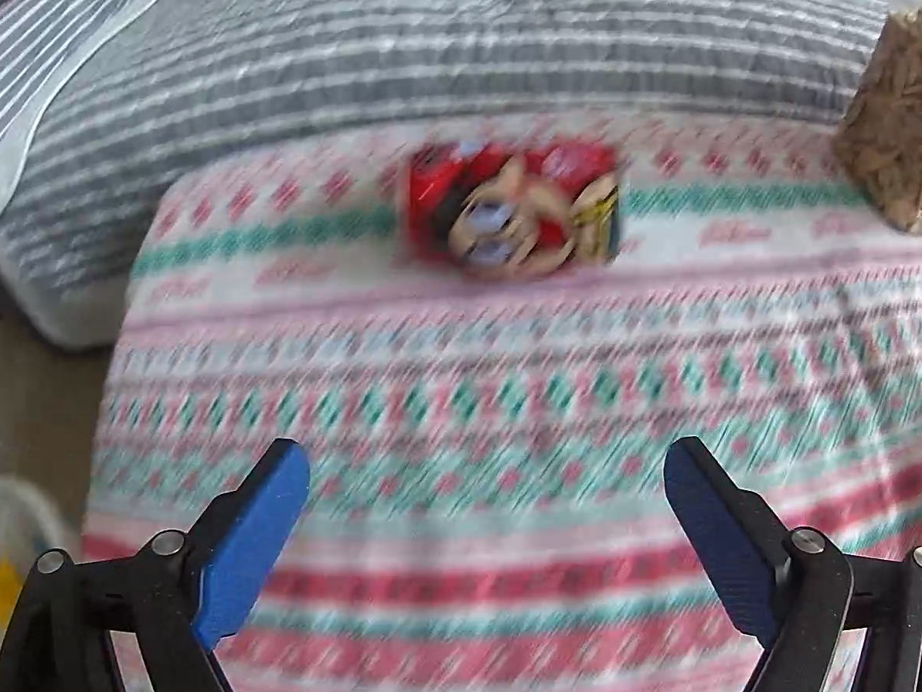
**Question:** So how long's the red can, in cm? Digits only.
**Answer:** 8.1

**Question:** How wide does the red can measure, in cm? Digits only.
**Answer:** 5.1

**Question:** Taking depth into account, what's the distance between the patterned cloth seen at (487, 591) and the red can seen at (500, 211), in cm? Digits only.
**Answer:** 13.3

